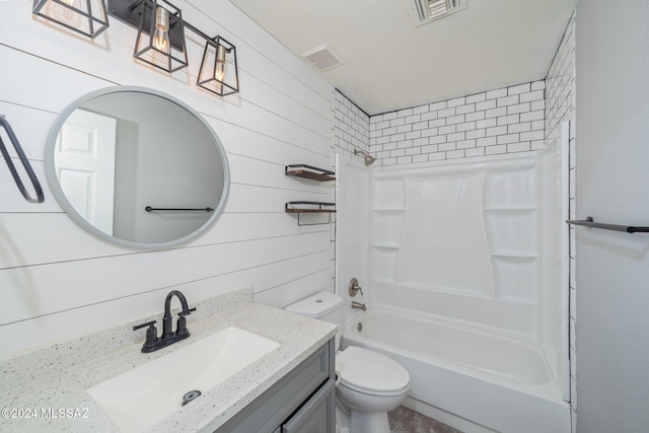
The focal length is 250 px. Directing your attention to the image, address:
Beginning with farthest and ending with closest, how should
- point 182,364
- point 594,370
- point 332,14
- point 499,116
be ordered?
point 499,116 → point 332,14 → point 594,370 → point 182,364

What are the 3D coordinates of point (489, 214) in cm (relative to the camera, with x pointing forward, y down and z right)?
(228, -2, 151)

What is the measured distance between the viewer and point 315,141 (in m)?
1.99

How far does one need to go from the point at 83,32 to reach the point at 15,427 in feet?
3.73

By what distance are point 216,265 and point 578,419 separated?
2033 mm

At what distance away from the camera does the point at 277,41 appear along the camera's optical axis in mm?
1649

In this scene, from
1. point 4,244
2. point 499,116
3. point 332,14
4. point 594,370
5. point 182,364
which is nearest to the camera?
point 4,244

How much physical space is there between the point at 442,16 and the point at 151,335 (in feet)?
6.89

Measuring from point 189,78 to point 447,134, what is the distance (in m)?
2.27

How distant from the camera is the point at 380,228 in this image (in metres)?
2.77

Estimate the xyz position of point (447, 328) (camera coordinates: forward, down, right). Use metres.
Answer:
(2.33, 1.04, 1.15)

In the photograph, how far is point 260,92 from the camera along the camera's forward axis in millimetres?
1520

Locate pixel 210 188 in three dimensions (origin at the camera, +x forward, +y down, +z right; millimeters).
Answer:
(1249, -142, -572)

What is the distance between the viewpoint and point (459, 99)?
242 cm

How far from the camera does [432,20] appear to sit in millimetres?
1449

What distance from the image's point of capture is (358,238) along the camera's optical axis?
8.53 ft

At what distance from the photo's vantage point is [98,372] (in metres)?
0.78

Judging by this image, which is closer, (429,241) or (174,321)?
(174,321)

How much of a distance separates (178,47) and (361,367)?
202 cm

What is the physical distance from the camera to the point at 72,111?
2.71 ft

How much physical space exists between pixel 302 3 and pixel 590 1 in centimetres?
138

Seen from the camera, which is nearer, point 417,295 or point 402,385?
point 402,385

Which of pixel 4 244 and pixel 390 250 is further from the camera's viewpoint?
pixel 390 250
